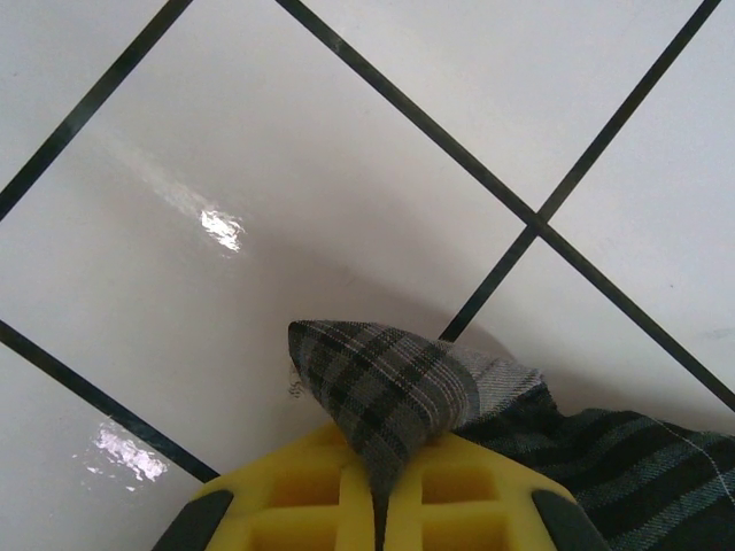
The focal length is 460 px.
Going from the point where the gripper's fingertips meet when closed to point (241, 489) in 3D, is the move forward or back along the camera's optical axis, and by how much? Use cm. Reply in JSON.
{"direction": "back", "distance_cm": 2.9}

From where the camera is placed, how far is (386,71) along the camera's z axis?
110mm

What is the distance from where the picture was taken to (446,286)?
11.4 cm

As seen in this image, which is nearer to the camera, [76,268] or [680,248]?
[76,268]

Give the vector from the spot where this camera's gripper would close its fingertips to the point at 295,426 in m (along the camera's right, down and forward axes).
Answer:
(-0.018, 0.002, 0.017)

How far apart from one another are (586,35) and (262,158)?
89mm

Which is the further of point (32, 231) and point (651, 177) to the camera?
point (651, 177)

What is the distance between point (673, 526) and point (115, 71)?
154mm

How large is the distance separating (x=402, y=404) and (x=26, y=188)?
0.311 feet

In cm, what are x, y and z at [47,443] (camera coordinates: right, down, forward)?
(-7.3, 3.8, 10.3)

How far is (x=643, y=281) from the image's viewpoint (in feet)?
0.399

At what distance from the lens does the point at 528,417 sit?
0.110 m

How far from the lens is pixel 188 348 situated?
0.106m

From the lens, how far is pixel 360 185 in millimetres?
110

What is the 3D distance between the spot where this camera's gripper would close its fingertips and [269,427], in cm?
2.9

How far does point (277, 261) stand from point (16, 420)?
0.069 meters

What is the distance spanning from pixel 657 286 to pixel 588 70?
60mm

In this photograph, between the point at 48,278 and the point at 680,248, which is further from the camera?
the point at 680,248

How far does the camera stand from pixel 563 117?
0.383 feet

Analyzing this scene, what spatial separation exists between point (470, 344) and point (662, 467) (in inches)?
1.89

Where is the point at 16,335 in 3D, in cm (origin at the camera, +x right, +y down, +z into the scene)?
(-7.9, 1.3, 10.1)

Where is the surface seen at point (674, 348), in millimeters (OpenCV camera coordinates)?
(85, 19, 124)

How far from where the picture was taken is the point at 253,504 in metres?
0.062

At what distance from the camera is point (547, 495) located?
0.206 feet

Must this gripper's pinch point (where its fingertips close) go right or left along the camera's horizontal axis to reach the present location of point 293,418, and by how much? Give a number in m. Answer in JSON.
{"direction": "left", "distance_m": 0.019}
